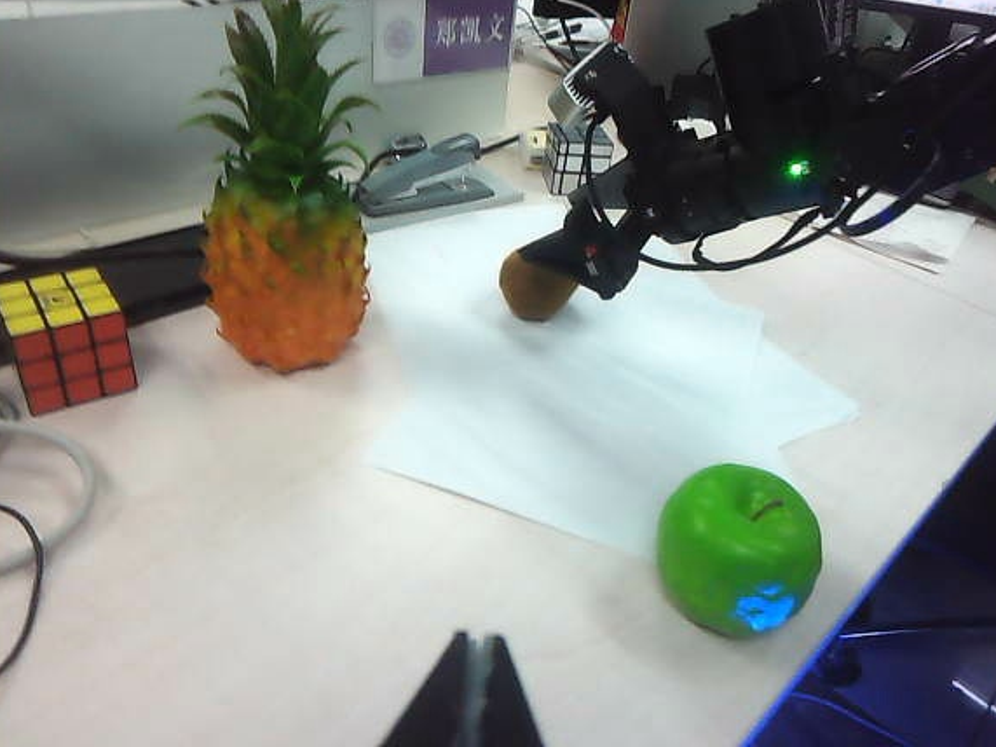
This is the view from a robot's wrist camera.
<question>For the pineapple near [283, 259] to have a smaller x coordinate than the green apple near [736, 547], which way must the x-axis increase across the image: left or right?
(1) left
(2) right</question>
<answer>(2) right</answer>
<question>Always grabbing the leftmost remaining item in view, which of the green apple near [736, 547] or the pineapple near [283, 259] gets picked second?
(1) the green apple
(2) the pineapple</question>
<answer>(1) the green apple</answer>
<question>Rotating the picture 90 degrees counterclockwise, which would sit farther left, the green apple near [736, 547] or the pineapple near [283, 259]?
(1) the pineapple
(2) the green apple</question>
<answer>(1) the pineapple</answer>
